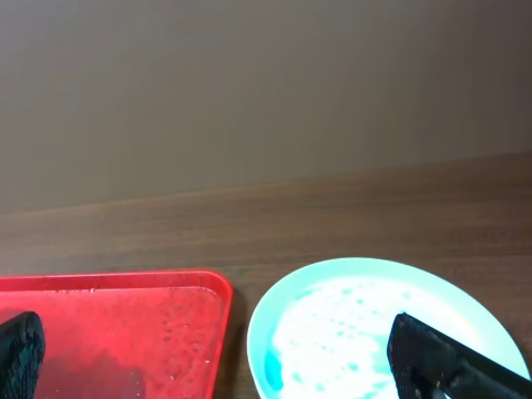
Operator: Is the aqua plate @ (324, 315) beyond where the jaws end up after a 110 mm advance along their pointing direction? Reply YES or NO.
Robot: YES
Operator: How far sideways must you move the gripper to be aligned with the aqua plate?
Robot: 93 mm to the right
